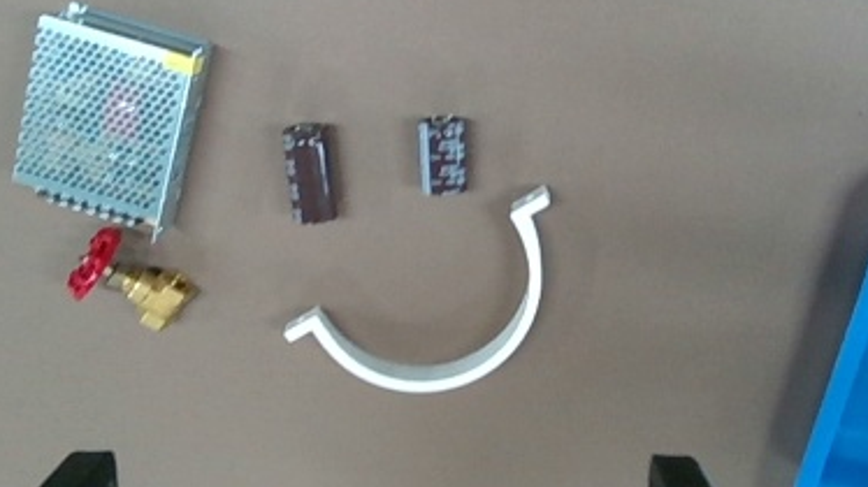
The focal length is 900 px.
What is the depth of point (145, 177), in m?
0.57
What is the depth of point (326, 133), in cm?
59.3
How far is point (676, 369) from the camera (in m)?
0.62
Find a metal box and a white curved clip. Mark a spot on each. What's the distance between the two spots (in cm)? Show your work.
Metal box: pixel (114, 96), depth: about 55.9 cm
White curved clip: pixel (388, 374), depth: about 61.1 cm
Difference across the image: about 25.0 cm
Depth difference = 61.1 - 55.9 = 5.2 cm
Total distance = sqrt(difference across the image^2 + depth difference^2) = sqrt(25.0^2 + 5.2^2) = 25.5 cm
